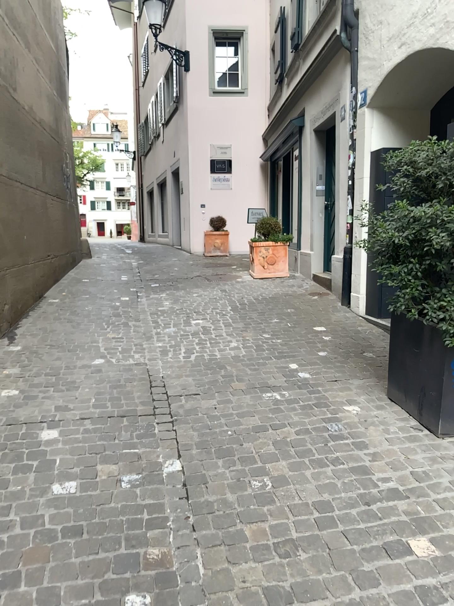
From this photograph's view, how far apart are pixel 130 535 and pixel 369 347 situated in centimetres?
280

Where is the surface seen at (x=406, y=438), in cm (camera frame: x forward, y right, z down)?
(273, 98, 77)

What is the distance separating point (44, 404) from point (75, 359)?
0.86 m

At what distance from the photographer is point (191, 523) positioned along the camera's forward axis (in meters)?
2.13

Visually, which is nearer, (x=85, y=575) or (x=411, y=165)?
(x=85, y=575)

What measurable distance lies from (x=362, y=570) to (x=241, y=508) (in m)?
0.57

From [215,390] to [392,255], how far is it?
147 centimetres

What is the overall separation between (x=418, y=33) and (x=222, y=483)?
3.63m

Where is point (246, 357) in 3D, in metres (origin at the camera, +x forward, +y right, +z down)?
(4.12, 0.16, 0.50)

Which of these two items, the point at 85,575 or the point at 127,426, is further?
the point at 127,426

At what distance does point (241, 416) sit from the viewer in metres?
3.07

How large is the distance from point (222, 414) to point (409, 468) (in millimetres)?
1136

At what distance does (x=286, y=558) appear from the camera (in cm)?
192

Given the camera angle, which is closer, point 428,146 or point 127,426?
point 428,146

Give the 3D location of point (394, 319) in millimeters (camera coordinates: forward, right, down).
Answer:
(3029, 1016, 140)

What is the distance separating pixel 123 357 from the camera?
412cm

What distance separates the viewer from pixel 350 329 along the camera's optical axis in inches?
191

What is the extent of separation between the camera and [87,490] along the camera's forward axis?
2.32m

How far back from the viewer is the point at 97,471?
8.11 ft

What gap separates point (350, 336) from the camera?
15.2 feet

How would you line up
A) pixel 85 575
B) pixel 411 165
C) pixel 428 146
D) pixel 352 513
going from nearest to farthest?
pixel 85 575 → pixel 352 513 → pixel 428 146 → pixel 411 165

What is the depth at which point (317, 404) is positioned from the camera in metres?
3.19

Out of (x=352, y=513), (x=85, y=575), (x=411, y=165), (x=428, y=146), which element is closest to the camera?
(x=85, y=575)
